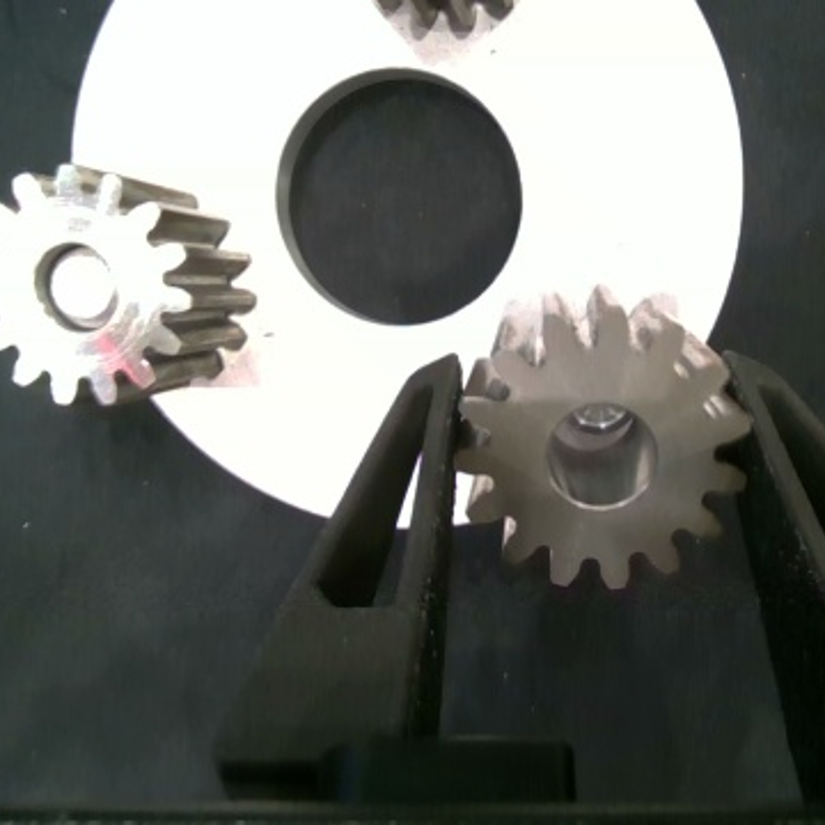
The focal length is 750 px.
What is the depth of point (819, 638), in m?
0.078
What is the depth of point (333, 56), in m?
0.145
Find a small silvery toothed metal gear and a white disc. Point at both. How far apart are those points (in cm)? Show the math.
Small silvery toothed metal gear: at (108, 294), depth ≈ 12.9 cm
White disc: at (592, 72), depth ≈ 14.2 cm
Gap across the image ≈ 9.6 cm
Depth gap = 14.2 - 12.9 = 1.3 cm
Straight-line distance = sqrt(gap across the image^2 + depth gap^2) = sqrt(9.6^2 + 1.3^2) = 9.7 cm
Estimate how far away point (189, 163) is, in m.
0.150
